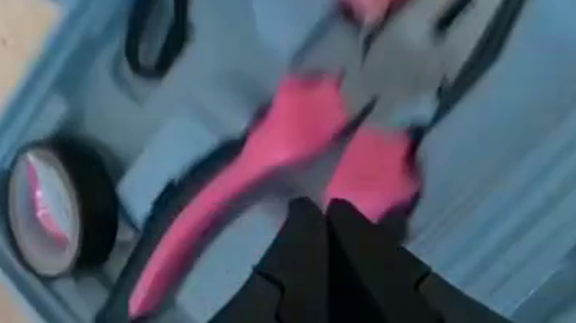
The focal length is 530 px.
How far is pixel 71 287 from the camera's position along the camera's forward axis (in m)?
0.17

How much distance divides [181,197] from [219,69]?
0.127ft

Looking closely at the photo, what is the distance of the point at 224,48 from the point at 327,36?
0.03m

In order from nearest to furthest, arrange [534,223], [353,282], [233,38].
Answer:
[353,282] → [534,223] → [233,38]

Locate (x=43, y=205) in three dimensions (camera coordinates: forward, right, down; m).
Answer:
(0.164, -0.076, 0.014)

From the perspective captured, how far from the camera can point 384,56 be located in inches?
5.24

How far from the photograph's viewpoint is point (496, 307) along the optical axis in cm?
12.9

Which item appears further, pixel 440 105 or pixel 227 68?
pixel 227 68

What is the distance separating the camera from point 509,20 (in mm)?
125

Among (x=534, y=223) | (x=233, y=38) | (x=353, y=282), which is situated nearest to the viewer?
(x=353, y=282)

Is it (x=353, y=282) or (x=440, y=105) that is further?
(x=440, y=105)

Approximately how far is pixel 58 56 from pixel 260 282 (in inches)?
4.81

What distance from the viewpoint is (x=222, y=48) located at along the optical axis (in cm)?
15.1

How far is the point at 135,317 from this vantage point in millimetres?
162

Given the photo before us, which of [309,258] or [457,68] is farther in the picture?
[457,68]

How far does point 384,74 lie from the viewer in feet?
0.44

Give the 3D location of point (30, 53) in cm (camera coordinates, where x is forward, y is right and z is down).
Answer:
(18.2, -9.1, -3.8)

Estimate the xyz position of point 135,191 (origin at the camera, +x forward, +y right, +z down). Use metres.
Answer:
(0.162, -0.047, 0.009)

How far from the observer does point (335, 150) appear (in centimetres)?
13.8

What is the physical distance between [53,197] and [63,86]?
0.116 ft

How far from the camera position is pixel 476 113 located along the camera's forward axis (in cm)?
12.8

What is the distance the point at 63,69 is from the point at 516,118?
0.13 m
